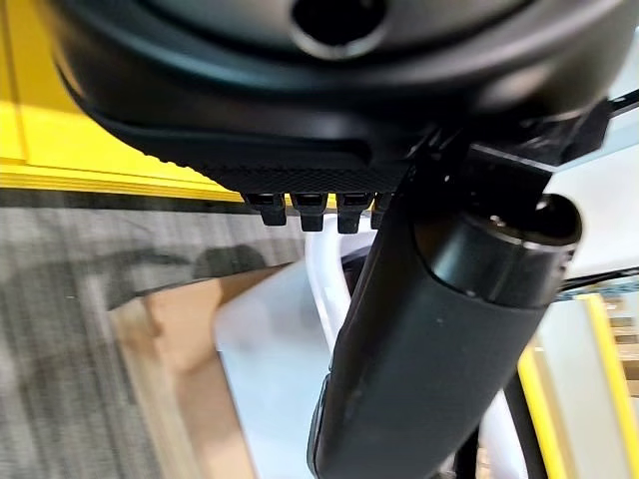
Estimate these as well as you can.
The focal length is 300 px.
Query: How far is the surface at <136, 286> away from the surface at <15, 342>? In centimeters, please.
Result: 18.9
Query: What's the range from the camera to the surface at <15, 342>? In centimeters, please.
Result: 47.6
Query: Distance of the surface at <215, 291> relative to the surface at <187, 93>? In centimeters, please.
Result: 52.5
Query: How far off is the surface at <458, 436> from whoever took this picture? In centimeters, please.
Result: 6.3
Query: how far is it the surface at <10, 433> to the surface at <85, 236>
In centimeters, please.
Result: 33.3
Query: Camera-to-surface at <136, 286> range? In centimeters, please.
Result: 61.0
